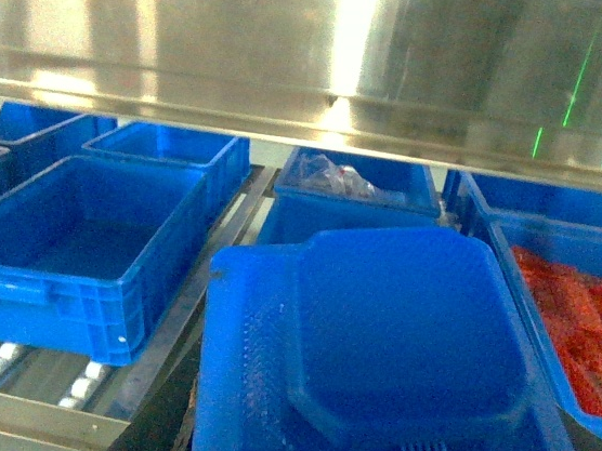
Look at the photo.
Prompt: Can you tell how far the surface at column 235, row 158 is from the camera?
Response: Approximately 120.2 cm.

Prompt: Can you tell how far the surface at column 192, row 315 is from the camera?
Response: Approximately 75.1 cm.

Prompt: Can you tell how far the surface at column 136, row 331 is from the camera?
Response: Approximately 66.3 cm.

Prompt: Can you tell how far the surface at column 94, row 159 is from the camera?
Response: Approximately 95.6 cm.

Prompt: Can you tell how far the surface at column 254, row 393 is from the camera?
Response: Approximately 5.9 cm.

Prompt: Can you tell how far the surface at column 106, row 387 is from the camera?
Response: Approximately 65.4 cm.

